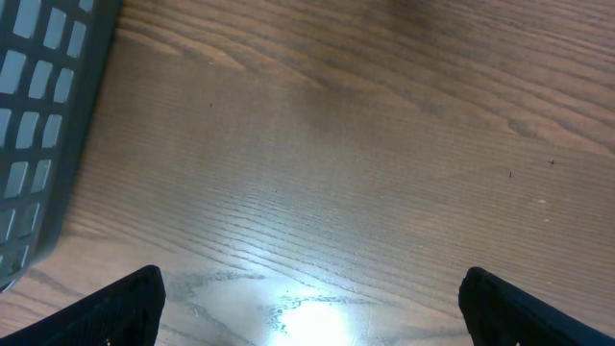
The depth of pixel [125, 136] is 29.2 cm.
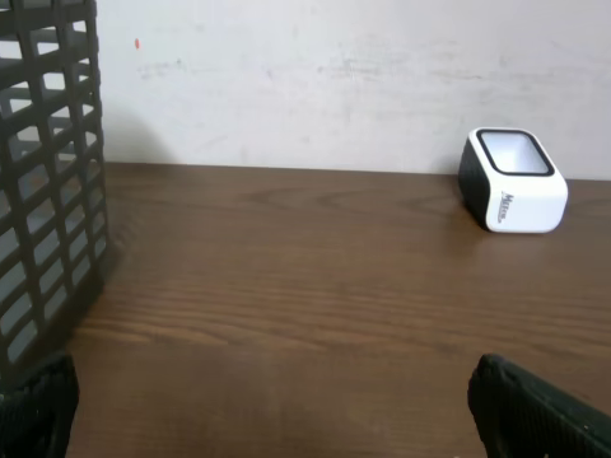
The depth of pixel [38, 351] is 26.3 cm.
